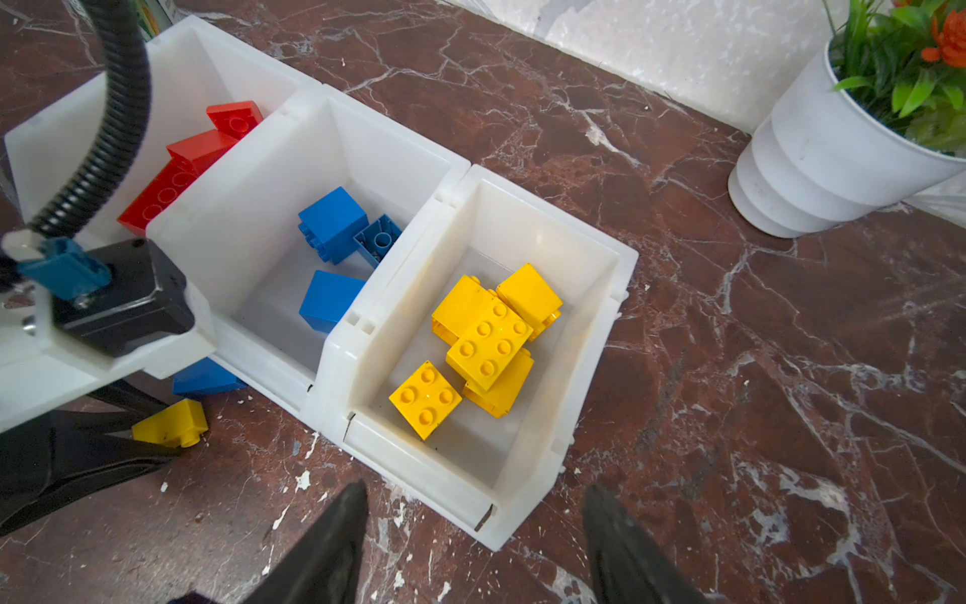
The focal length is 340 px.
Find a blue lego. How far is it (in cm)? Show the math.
Location: (333, 219)
Edges: (309, 244), (361, 209)
Apparent size = sqrt((361 - 309)**2 + (244 - 209)**2) = 63 px
Actual size ~ 4.5 cm
Distance from the camera = focal length * actual size / apparent size = 340 * 4.5 / 63 = 24.3 cm
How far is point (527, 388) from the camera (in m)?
0.254
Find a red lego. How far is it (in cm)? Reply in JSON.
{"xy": [233, 118], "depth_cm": 27.2}
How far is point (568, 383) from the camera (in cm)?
18.3
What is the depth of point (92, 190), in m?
0.114
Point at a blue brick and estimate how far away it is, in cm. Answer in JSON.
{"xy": [377, 237], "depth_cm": 26.5}
